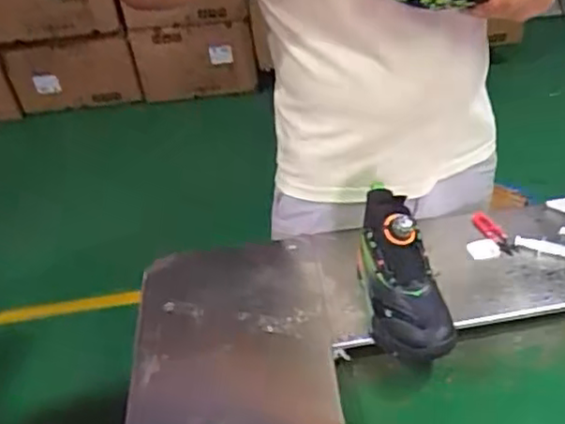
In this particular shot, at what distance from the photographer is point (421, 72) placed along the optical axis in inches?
32.43

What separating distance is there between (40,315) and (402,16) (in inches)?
62.25

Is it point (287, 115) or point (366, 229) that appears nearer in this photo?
point (366, 229)

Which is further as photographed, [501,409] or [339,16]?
[339,16]

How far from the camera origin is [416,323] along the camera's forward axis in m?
0.746

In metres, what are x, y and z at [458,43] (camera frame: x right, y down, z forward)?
(0.227, -0.214, 0.846)

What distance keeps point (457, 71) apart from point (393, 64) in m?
0.106

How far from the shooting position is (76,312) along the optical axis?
200.4 cm

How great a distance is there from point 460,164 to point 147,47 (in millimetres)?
2113

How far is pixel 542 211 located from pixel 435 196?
0.168 meters

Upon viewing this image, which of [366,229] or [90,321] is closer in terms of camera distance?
[366,229]

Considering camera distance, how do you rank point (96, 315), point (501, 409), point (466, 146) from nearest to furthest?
point (501, 409) → point (466, 146) → point (96, 315)

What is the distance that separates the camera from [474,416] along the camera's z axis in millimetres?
711

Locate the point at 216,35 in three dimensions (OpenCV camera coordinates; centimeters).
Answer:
(-21.4, -64.0, 266.4)

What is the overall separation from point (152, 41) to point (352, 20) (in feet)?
6.900

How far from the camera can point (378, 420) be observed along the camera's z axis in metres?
0.742

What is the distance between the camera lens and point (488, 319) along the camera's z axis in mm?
796

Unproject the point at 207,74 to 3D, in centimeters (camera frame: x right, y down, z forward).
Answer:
(-26.3, -52.0, 279.1)

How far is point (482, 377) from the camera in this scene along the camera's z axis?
2.468 feet

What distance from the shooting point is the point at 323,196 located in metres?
0.955

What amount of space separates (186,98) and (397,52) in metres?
2.152

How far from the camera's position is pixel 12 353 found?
2092 mm

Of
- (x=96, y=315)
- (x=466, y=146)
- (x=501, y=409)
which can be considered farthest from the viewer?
(x=96, y=315)
